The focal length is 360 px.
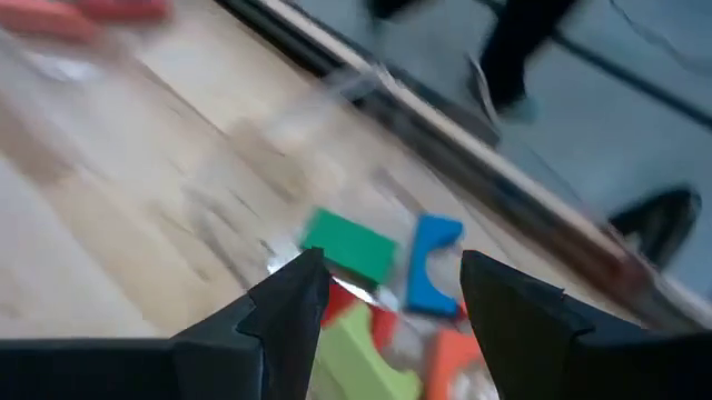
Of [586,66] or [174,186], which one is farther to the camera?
[586,66]

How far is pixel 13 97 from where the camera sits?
306 millimetres

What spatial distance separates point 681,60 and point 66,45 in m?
2.01

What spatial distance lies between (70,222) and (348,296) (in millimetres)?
216

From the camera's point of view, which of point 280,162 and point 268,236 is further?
point 280,162

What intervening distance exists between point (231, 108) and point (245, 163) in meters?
0.06

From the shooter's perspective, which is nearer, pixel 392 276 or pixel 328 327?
pixel 328 327

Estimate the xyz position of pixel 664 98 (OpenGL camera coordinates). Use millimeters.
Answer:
(1176, 403, -1388)

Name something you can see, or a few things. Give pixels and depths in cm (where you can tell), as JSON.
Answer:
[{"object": "green block", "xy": [350, 247], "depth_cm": 22.9}, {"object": "blue arch", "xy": [433, 265]}]

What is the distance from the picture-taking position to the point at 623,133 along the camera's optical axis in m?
1.30

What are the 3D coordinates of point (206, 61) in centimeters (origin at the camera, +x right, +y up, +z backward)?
(-14.3, 12.9, -32.9)

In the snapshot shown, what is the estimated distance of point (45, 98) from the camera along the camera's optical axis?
0.31 m

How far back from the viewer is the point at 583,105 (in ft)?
4.42

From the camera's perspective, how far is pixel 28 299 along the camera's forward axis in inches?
9.52

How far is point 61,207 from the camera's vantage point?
26.9 centimetres

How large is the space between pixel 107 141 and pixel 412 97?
0.25 m

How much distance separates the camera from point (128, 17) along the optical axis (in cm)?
33.6

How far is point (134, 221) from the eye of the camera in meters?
0.27
